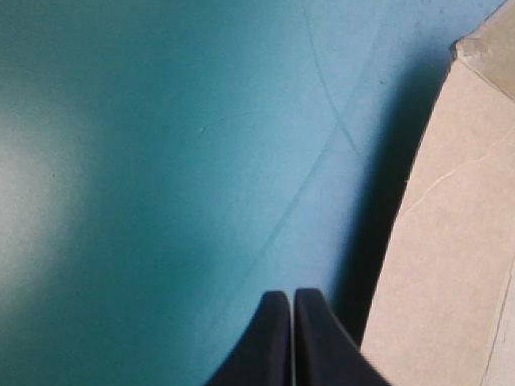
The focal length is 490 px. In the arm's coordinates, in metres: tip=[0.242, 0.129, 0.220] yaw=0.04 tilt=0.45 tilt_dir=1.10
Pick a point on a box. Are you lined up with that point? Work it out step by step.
Box: pixel (489, 326)
Going straight down, the gripper lands at: (227, 264)
Error right in the picture ≈ 0.155 m
Error up in the picture ≈ -0.045 m
Picture right, in the arm's axes = (cos(yaw), sin(yaw)) = (cos(0.04), sin(0.04)) = (0.999, 0.040)
Picture up, in the arm's axes = (-sin(yaw), cos(yaw)) = (-0.040, 0.999)
Move = error right · picture right + error up · picture up = 0.155 · (0.999, 0.040) + (-0.045) · (-0.040, 0.999) = (0.157, -0.039) m
Goal = tip + move = (0.242, 0.129) + (0.157, -0.039) = (0.399, 0.090) m
Distance to move = √(0.157² + (-0.039)²) = 0.162 m
Lined up (within 0.02 m)? 0.162 ≥ 0.02, so no
